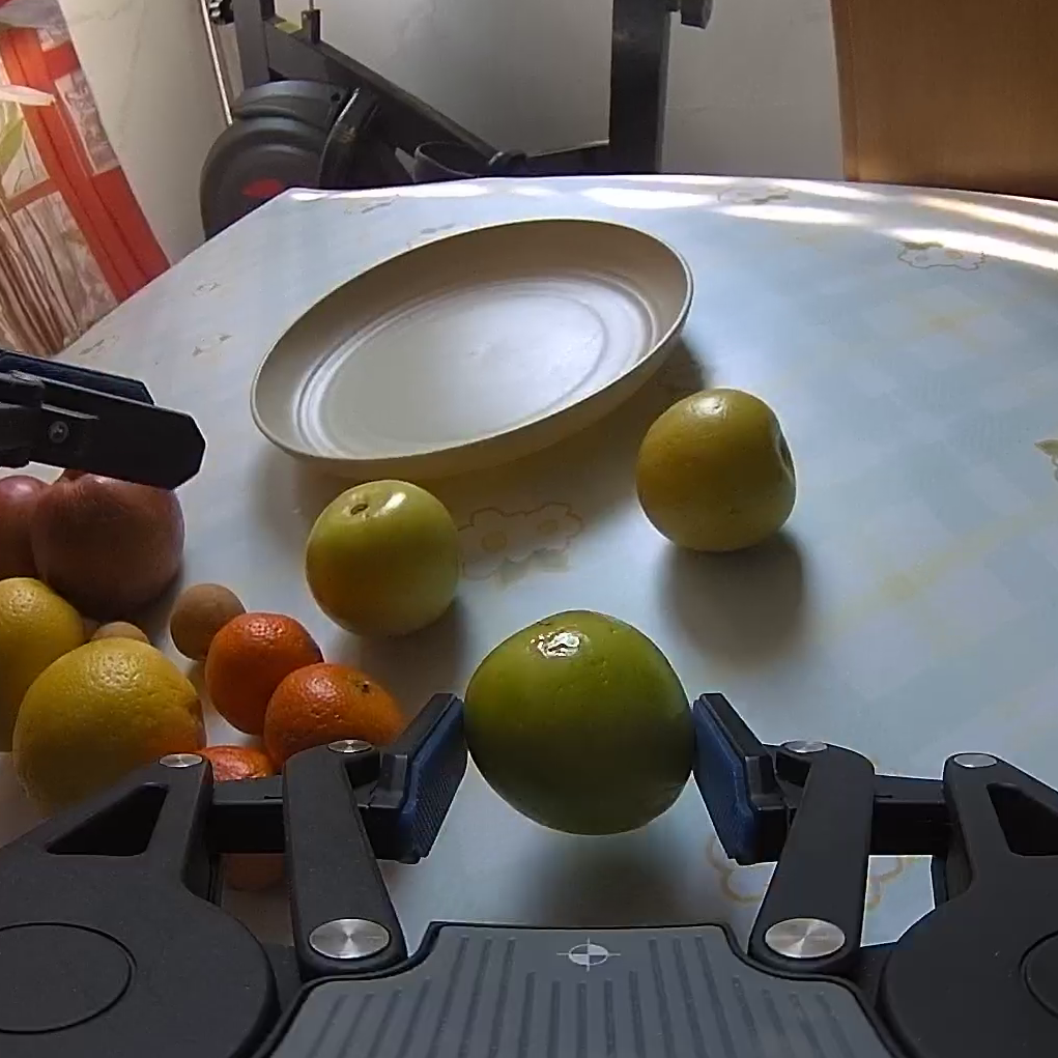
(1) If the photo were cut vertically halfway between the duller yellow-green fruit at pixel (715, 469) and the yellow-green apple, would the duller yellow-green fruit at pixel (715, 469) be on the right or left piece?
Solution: right
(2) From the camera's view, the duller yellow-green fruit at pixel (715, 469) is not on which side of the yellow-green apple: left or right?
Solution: left
